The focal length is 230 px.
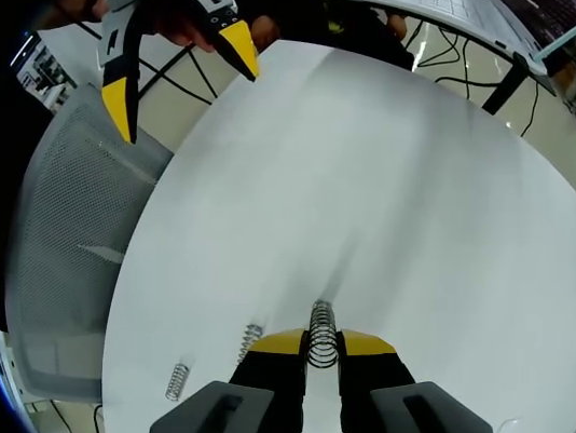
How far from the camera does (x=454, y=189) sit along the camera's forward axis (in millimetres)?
205

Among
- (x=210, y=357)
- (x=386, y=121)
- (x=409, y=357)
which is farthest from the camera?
(x=386, y=121)

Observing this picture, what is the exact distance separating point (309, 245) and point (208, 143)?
0.573 feet

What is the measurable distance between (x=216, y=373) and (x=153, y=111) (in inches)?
63.57

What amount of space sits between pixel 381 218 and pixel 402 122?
132 mm

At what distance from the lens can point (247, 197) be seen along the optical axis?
231 mm

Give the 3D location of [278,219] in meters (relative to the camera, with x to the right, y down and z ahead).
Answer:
(-0.009, 0.003, 0.219)

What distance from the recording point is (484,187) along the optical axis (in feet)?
0.656

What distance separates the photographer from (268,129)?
0.254 m

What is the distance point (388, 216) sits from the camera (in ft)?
0.676

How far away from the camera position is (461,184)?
0.675ft

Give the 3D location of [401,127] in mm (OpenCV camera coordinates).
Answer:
(132, -109, 235)

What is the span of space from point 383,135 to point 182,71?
199.1 centimetres

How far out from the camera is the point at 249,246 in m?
0.215

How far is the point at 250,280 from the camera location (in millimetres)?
205

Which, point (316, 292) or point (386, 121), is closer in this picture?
point (316, 292)

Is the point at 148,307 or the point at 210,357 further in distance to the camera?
the point at 148,307
